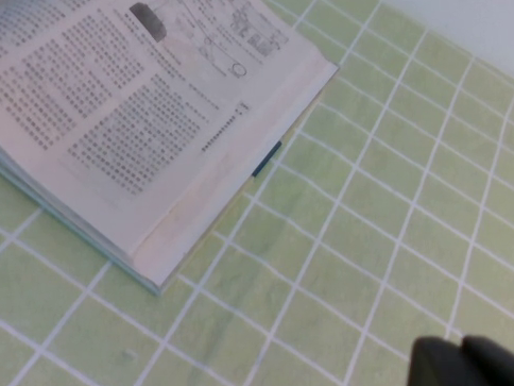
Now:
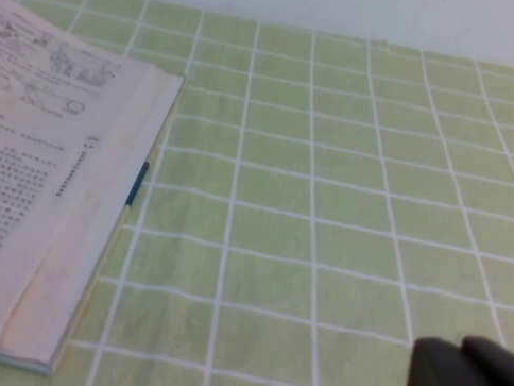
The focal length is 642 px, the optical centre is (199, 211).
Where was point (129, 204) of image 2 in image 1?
[254, 176]
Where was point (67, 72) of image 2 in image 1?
[242, 33]
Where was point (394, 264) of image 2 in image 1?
[450, 307]
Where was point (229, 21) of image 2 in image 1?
[400, 20]
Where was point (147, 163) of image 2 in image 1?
[280, 142]
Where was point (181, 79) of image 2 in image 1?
[335, 68]
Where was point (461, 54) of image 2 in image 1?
out of view
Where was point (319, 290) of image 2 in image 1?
[379, 306]
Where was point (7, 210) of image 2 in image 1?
[162, 150]
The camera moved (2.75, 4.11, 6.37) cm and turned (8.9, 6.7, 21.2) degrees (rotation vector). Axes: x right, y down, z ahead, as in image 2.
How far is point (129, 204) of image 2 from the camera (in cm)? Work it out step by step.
In image 1: (254, 176)
Lens distortion: small
Corrected for the turn = (254, 176) rotated by (-8.9, -6.7, -21.2) degrees = (182, 270)
Parallax in y = 270 − 204 = 66 px
Pixels from centre = 270 − 211 = 59 px
Depth = (focal length × move down − pixels from centre × move ahead) ÷ parallax = (642 × 4.11 − 59 × 6.37) ÷ 66 = (2638.62 − 375.83) ÷ 66 = 2262.79 ÷ 66 = 34.3 cm
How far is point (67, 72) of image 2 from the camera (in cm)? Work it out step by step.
In image 1: (242, 33)
Lens distortion: small
Corrected for the turn = (242, 33) rotated by (-8.9, -6.7, -21.2) degrees = (121, 144)
Parallax in y = 144 − 72 = 72 px
Pixels from centre = 144 − 211 = -67 px
Depth = (focal length × move down − pixels from centre × move ahead) ÷ parallax = (642 × 4.11 − (-67) × 6.37) ÷ 72 = (2638.62 − (-426.79)) ÷ 72 = 3065.41 ÷ 72 = 42.6 cm
